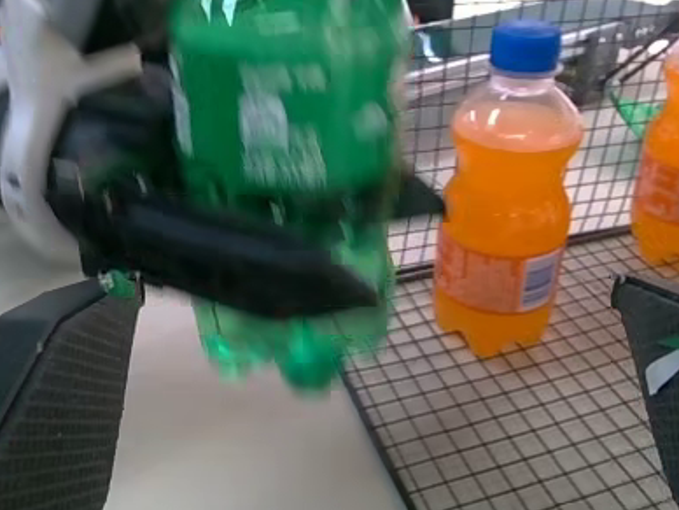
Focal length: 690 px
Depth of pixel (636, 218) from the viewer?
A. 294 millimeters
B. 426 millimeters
B
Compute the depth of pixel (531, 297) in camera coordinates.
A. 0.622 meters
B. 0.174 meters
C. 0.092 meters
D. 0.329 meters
D
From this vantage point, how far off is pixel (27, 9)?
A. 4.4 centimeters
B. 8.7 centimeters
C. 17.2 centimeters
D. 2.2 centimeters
C
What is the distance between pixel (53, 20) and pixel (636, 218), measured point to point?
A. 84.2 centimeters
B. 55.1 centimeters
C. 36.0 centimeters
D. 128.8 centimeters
C
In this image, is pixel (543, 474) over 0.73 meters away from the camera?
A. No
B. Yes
A
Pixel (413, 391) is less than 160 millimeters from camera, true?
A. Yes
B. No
B
